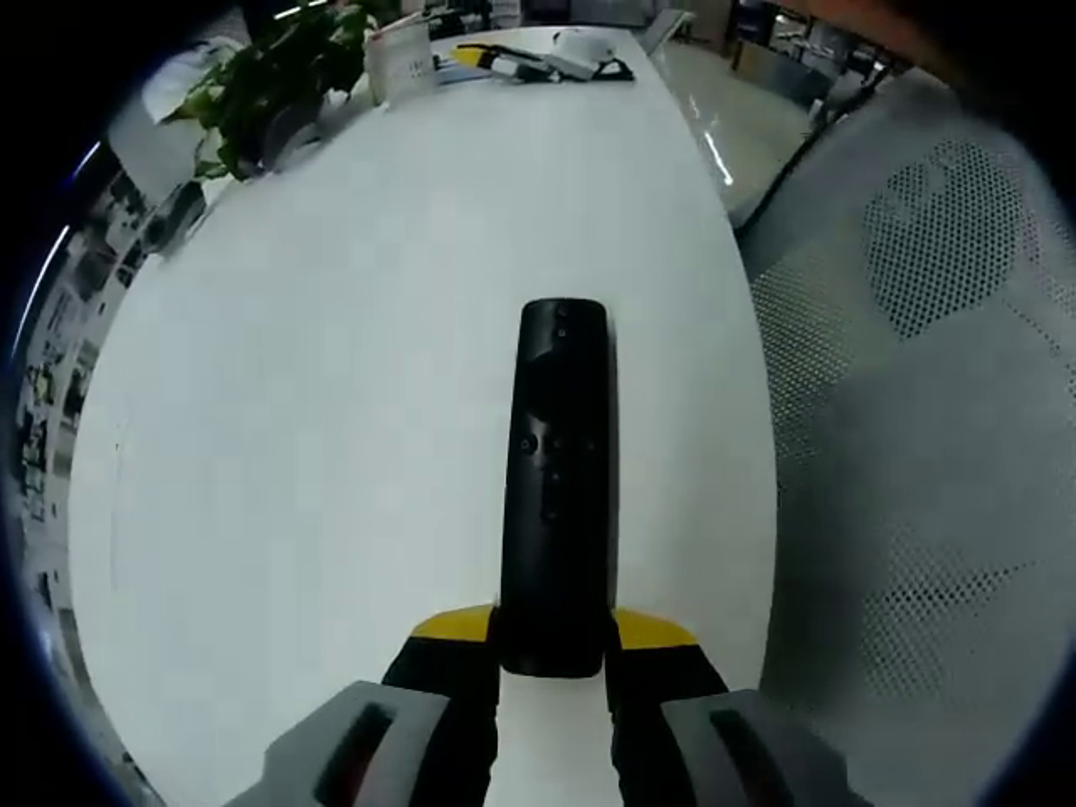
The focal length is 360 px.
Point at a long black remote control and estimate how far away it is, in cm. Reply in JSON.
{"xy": [555, 621], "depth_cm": 10.0}
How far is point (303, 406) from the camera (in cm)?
15.2
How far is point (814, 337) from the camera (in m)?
0.142
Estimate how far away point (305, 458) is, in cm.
14.4
